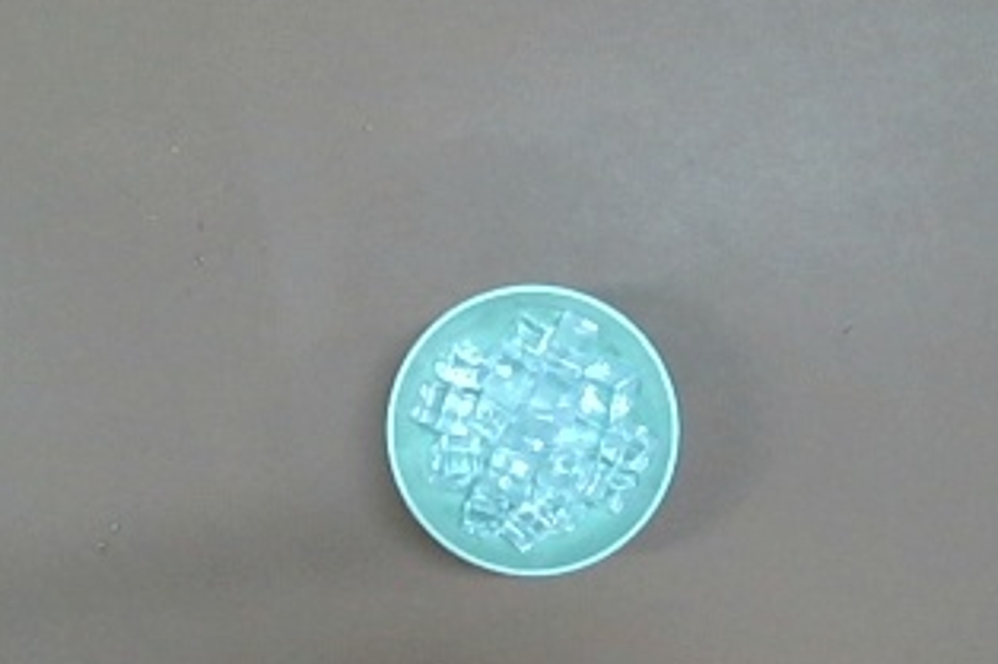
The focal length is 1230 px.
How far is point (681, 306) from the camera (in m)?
0.61
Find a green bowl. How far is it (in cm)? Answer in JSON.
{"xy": [592, 519], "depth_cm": 59.2}
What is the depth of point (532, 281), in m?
0.61
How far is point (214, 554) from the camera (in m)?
0.63
